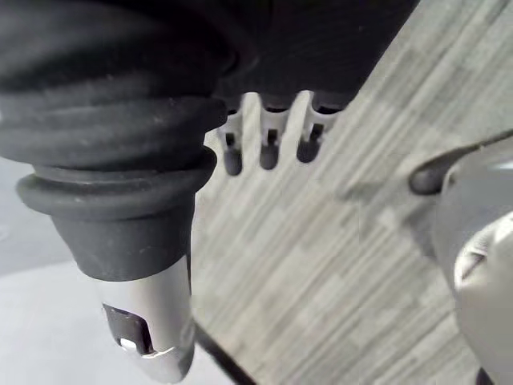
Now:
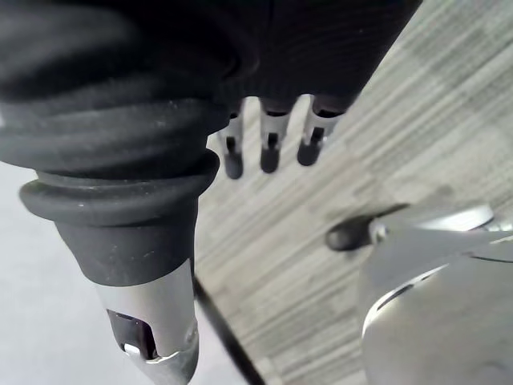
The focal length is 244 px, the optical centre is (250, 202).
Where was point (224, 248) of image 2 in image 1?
[249, 300]
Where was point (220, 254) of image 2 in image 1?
[247, 307]
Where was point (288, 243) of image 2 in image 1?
[310, 283]
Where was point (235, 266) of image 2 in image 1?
[264, 317]
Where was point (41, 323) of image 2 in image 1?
out of view
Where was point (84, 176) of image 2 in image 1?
on the gripper
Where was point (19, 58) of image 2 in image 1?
on the gripper
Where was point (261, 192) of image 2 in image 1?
[270, 239]
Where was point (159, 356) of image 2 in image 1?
on the gripper
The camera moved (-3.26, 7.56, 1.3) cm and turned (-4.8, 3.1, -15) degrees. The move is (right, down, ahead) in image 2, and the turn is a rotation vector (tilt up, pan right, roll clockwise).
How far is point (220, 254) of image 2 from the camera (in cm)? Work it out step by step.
Match in image 1: (247, 307)
Lens distortion: small
Without the rotation = (247, 307) rotated by (4.8, -3.1, 15) degrees = (210, 278)
Parallax in y = 278 − 254 = 24 px
Pixels from centre = 278 − 202 = 76 px
Depth = (focal length × move down − pixels from centre × move ahead) ÷ parallax = (244 × 7.56 − 76 × 1.3) ÷ 24 = (1844.64 − 98.8) ÷ 24 = 1745.84 ÷ 24 = 72.7 cm
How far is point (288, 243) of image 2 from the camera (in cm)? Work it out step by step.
Match in image 1: (310, 283)
Lens distortion: small
Without the rotation = (310, 283) rotated by (4.8, -3.1, 15) degrees = (275, 271)
Parallax in y = 271 − 243 = 28 px
Pixels from centre = 271 − 202 = 69 px
Depth = (focal length × move down − pixels from centre × move ahead) ÷ parallax = (244 × 7.56 − 69 × 1.3) ÷ 28 = (1844.64 − 89.7) ÷ 28 = 1754.94 ÷ 28 = 62.7 cm
